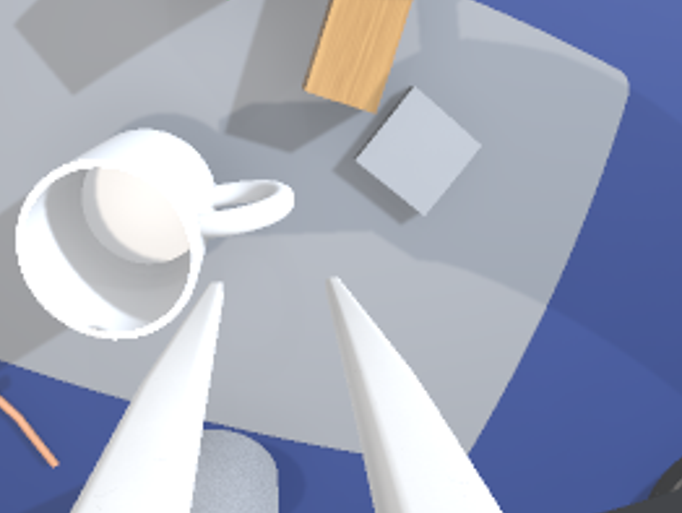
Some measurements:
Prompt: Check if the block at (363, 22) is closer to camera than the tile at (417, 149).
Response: yes

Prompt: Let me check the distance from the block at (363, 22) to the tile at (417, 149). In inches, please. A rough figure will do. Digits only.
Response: 3

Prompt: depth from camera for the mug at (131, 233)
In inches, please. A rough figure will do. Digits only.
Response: 10

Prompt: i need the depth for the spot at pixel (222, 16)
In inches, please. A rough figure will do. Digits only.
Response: 9

